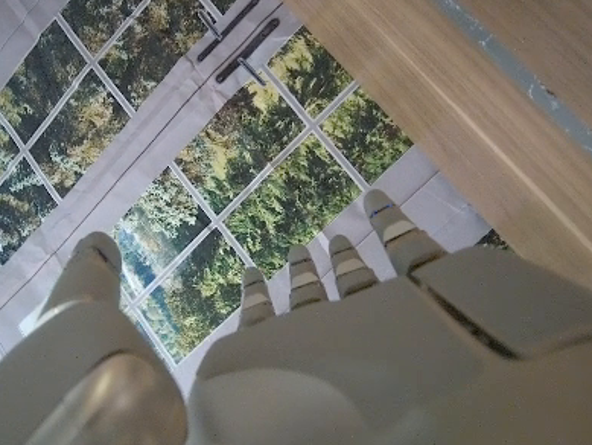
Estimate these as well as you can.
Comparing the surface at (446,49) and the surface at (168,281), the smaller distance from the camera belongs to the surface at (446,49).
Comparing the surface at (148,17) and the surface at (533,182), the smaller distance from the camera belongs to the surface at (533,182).
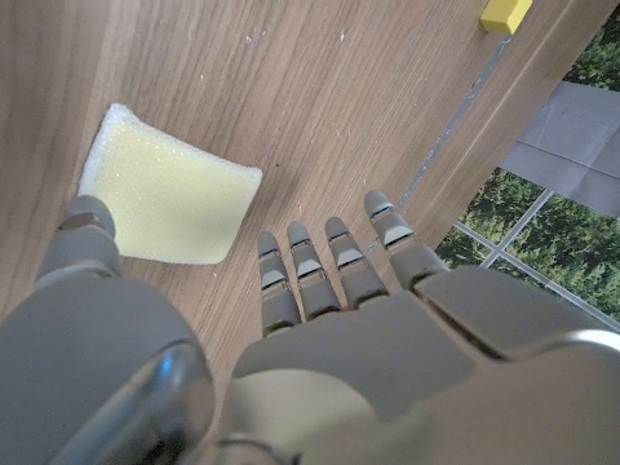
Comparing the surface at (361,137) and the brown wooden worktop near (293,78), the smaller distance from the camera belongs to the brown wooden worktop near (293,78).
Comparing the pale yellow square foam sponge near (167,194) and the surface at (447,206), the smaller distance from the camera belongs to the pale yellow square foam sponge near (167,194).
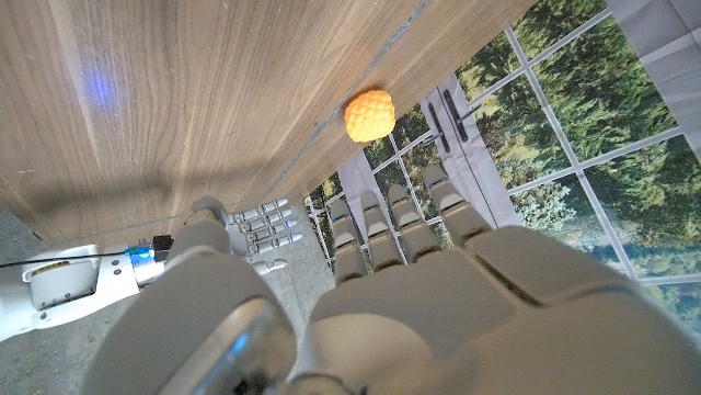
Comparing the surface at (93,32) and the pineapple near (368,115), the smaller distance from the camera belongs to the surface at (93,32).
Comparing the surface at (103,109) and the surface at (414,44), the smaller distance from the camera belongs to the surface at (103,109).
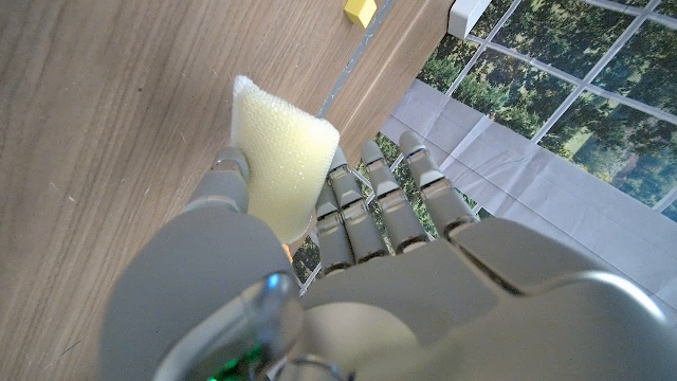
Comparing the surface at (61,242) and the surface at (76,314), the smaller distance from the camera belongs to the surface at (61,242).
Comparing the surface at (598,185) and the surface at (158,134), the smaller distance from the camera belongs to the surface at (158,134).
